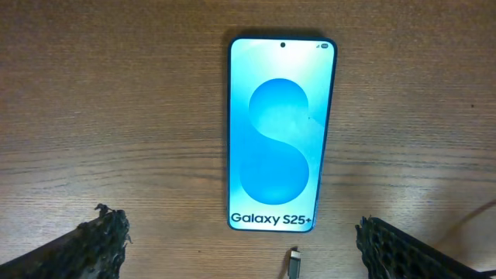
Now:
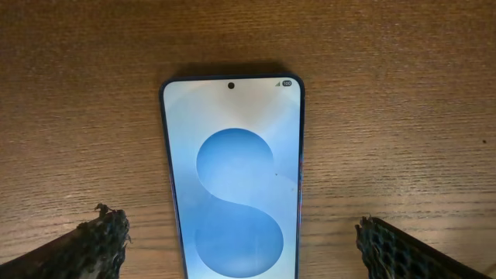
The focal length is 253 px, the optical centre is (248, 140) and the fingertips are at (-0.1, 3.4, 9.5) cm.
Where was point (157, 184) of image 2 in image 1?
[214, 122]
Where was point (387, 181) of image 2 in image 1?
[394, 134]
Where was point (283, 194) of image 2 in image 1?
[313, 135]
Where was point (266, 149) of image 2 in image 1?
[303, 96]
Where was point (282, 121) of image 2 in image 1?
[318, 75]
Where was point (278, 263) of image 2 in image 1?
[303, 194]
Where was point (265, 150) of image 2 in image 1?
[302, 98]
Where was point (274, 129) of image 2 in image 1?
[311, 82]
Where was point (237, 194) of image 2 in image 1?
[278, 133]
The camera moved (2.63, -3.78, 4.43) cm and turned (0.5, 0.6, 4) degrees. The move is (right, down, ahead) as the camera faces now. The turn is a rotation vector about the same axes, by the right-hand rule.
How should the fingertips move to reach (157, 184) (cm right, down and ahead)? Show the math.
Match in image 1: (214, 122)
Lens distortion: small
Corrected for the turn = (214, 122) rotated by (-0.5, -0.6, -4) degrees = (210, 127)
Parallax in y = 127 - 184 = -57 px
Pixels from centre = 127 - 140 = -13 px
Depth = (focal length × move down - pixels from centre × move ahead) / parallax = (253 × (-3.78) - (-13) × 4.43) / (-57) = (-956.34 - (-57.59)) / (-57) = -898.75 / (-57) = 15.8 cm
Right of the camera = (x - centre x) × depth / focal length = (157 - 248) × 15.8 / 253 = -5.7 cm
Down from the camera = (y - centre y) × depth / focal length = (184 - 140) × 15.8 / 253 = 2.7 cm
From the fingertips = (right, down, depth) - fingertips = (-5.7, 2.7, 15.8) - (-0.1, 3.4, 9.5) = (-5.6, -0.7, 6.3) cm
Would the fingertips close on that exact spot? no
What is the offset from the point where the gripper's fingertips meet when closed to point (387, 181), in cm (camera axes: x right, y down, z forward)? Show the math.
Match in image 1: (394, 134)
Lens distortion: small
Corrected for the turn = (394, 134) rotated by (-0.5, -0.6, -4) degrees = (390, 126)
Parallax in y = 126 - 181 = -55 px
Pixels from centre = 126 - 140 = -14 px
Depth = (focal length × move down - pixels from centre × move ahead) / parallax = (253 × (-3.78) - (-14) × 4.43) / (-55) = (-956.34 - (-62.02)) / (-55) = -894.32 / (-55) = 16.3 cm
Right of the camera ≈ 9.1 cm
Down from the camera ≈ 2.7 cm
From the fingertips = (right, down, depth) - fingertips = (9.1, 2.7, 16.3) - (-0.1, 3.4, 9.5) = (9.2, -0.7, 6.8) cm
Would the fingertips close on that exact spot? no
